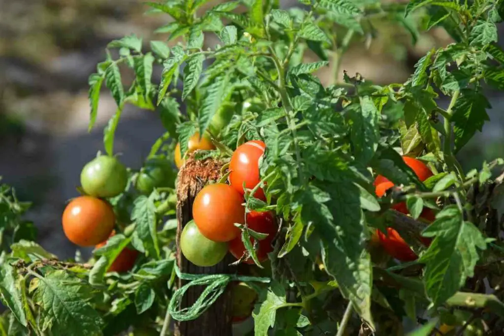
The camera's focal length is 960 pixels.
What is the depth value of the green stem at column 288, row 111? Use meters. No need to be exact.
0.83m
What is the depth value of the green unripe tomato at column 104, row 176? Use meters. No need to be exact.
1.06m
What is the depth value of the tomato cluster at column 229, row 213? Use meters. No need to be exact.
0.87m
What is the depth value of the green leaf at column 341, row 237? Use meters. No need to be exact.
0.78m
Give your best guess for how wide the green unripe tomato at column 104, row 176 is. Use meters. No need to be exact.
0.05m
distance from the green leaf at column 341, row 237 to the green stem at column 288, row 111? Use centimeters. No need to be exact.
13cm
